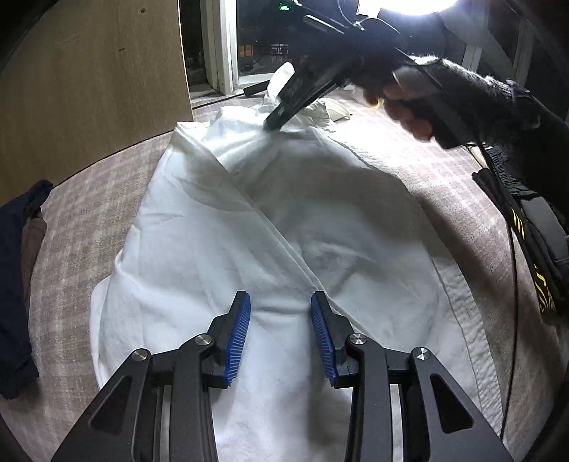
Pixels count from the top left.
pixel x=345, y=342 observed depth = 8 cm.
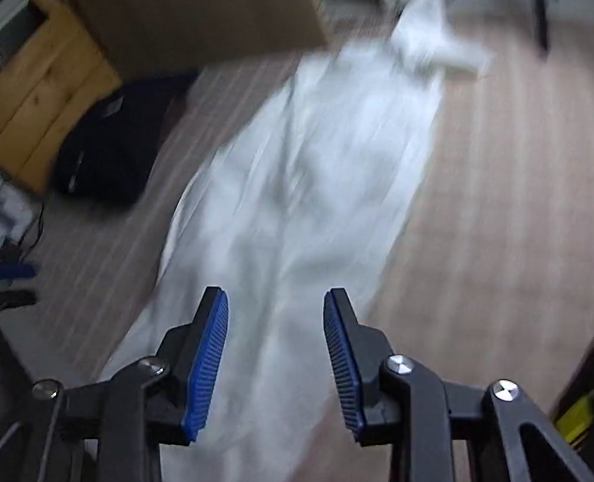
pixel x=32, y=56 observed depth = 56 cm.
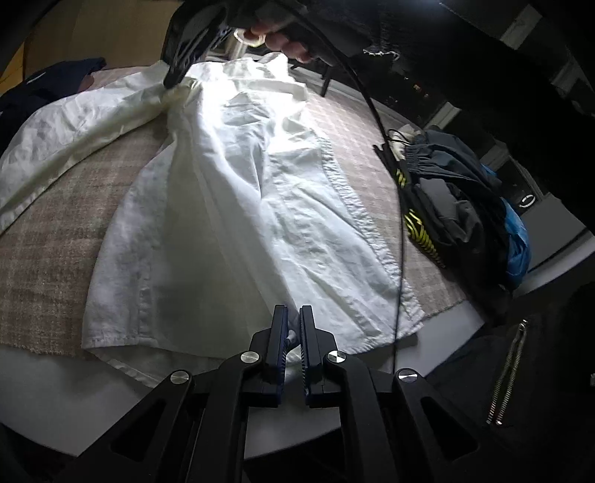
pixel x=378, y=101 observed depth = 74 cm.
